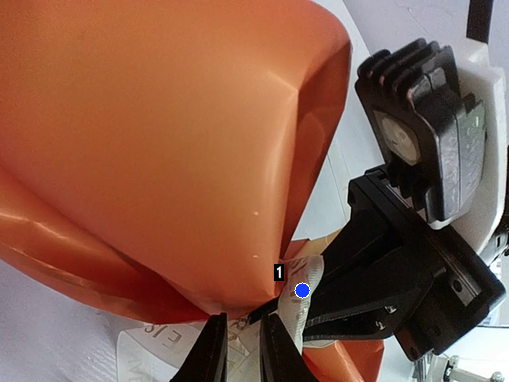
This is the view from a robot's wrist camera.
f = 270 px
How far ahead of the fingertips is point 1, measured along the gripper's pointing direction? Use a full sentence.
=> Along the tool axis, point 1 sits beyond the tool tip by 0.9 centimetres.
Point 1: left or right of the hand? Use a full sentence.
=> With the gripper as reference, point 1 sits to the right.
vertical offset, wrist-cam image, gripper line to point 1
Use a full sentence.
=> In the wrist camera image, the vertical offset of point 1 from the gripper's pointing line is 0.8 centimetres up.
